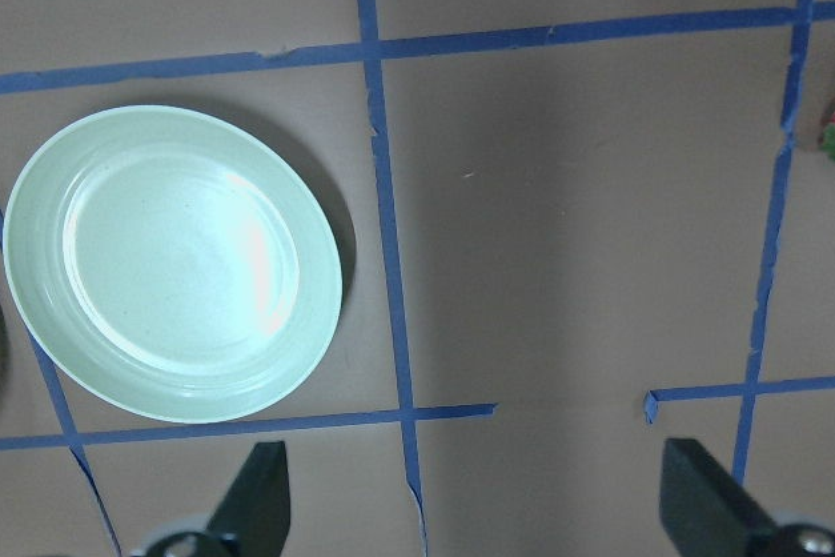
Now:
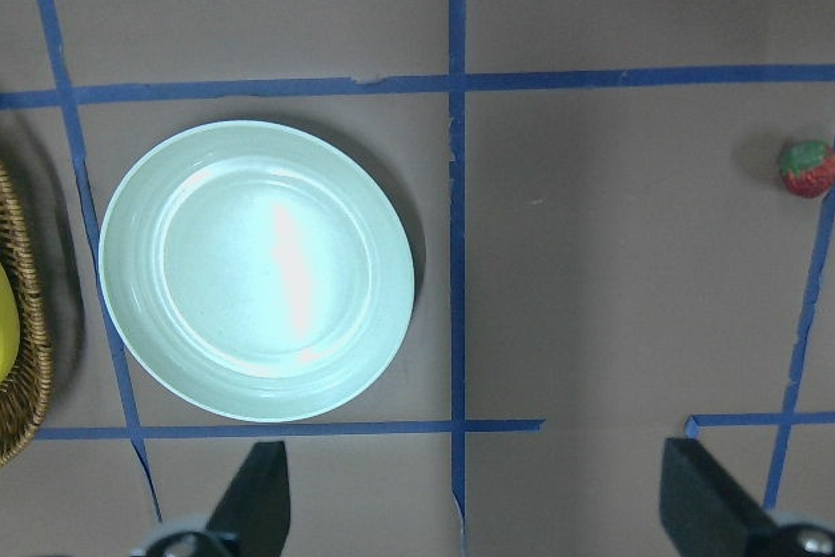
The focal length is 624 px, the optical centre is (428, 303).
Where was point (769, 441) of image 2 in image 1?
[733, 413]
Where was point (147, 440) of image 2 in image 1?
[86, 446]
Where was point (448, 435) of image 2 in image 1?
[397, 424]
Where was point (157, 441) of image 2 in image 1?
[97, 447]
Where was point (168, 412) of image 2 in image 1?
[103, 417]
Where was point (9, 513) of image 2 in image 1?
out of view
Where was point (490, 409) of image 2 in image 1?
[439, 396]
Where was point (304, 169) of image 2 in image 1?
[213, 155]
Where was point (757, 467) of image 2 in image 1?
[723, 441]
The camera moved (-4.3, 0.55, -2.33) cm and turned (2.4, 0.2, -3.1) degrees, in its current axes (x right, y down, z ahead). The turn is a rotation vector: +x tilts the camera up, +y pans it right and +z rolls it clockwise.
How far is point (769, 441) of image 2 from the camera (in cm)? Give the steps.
Same point in image 1: (733, 413)
Lens distortion: small
Corrected for the turn = (733, 413) rotated by (-2.4, -0.2, 3.1) degrees = (726, 456)
Shift in x = 726 - 769 = -43 px
Pixels from centre = 726 - 428 = 298 px
Depth = (focal length * move right - pixels from centre * move ahead) / shift = (624 * (-4.3) - 298 * (-2.33)) / (-43) = (-2683.2 - (-694.34)) / (-43) = -1988.86 / (-43) = 46.3 cm
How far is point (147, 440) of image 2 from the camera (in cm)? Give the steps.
Same point in image 1: (86, 446)
Lens distortion: small
Corrected for the turn = (86, 446) rotated by (-2.4, -0.2, 3.1) degrees = (72, 455)
Shift in x = 72 - 147 = -75 px
Pixels from centre = 72 - 428 = -356 px
Depth = (focal length * move right - pixels from centre * move ahead) / shift = (624 * (-4.3) - (-356) * (-2.33)) / (-75) = (-2683.2 - 829.48) / (-75) = -3512.68 / (-75) = 46.8 cm
